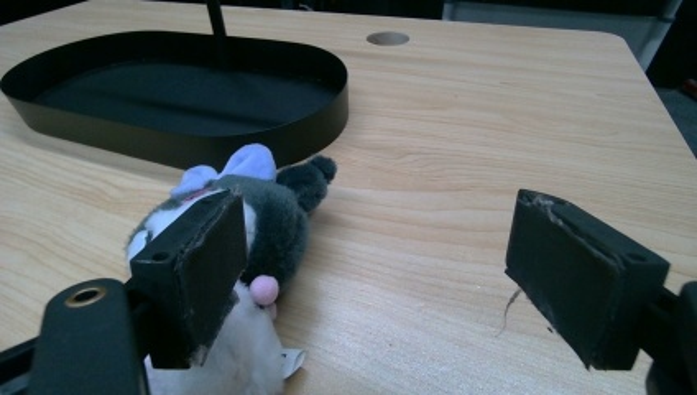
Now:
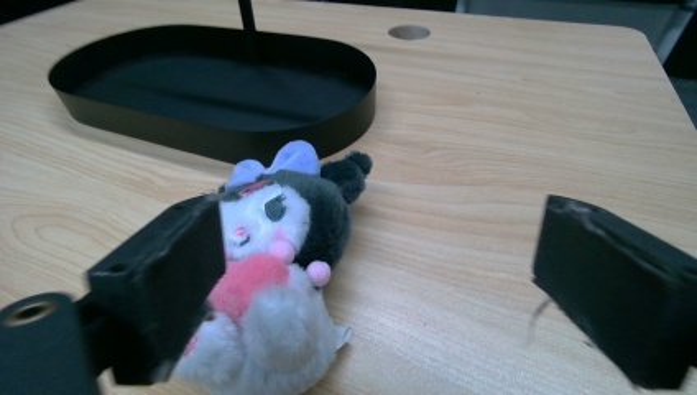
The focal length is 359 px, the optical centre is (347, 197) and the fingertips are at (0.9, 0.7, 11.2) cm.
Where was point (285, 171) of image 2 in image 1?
[232, 176]
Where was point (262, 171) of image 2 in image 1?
[212, 177]
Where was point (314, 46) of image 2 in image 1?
[287, 52]
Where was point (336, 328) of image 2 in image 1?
[286, 351]
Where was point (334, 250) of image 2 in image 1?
[285, 264]
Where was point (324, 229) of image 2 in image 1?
[271, 240]
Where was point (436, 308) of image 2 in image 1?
[404, 326]
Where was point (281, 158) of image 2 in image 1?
[234, 163]
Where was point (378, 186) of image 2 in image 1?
[347, 193]
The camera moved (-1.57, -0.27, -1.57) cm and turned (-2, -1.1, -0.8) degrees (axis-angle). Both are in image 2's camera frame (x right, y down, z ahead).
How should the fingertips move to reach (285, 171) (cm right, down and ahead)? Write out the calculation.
Match in image 1: (232, 176)
Lens distortion: small
With the camera's turn undone = (232, 176) rotated by (2, 1.1, 0.8) degrees = (240, 162)
Parallax in x = 240 - 285 = -45 px
Pixels from centre = 240 - 347 = -107 px
Depth = (focal length * move right - pixels from centre * move ahead) / parallax = (359 * (-1.57) - (-107) * (-1.57)) / (-45) = (-563.63 - 167.99) / (-45) = -731.62 / (-45) = 16.3 cm
Right of the camera = (x - centre x) * depth / focal length = (285 - 347) * 16.3 / 359 = -2.8 cm
Down from the camera = (y - centre y) * depth / focal length = (171 - 197) * 16.3 / 359 = -1.2 cm
From the fingertips = (right, down, depth) - fingertips = (-2.8, -1.2, 16.3) - (0.9, 0.7, 11.2) = (-3.7, -1.9, 5.1) cm
If I closed now, would that point be between the fingertips? no
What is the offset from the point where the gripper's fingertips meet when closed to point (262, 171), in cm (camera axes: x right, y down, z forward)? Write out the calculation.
Match in image 1: (212, 177)
Lens distortion: small
With the camera's turn undone = (212, 177) rotated by (2, 1.1, 0.8) degrees = (220, 163)
Parallax in x = 220 - 262 = -42 px
Pixels from centre = 220 - 347 = -127 px
Depth = (focal length * move right - pixels from centre * move ahead) / parallax = (359 * (-1.57) - (-127) * (-1.57)) / (-42) = (-563.63 - 199.39) / (-42) = -763.02 / (-42) = 18.2 cm
Right of the camera = (x - centre x) * depth / focal length = (262 - 347) * 18.2 / 359 = -4.3 cm
Down from the camera = (y - centre y) * depth / focal length = (171 - 197) * 18.2 / 359 = -1.3 cm
From the fingertips = (right, down, depth) - fingertips = (-4.3, -1.3, 18.2) - (0.9, 0.7, 11.2) = (-5.2, -2.0, 7.0) cm
If I closed now, would that point be between the fingertips? no
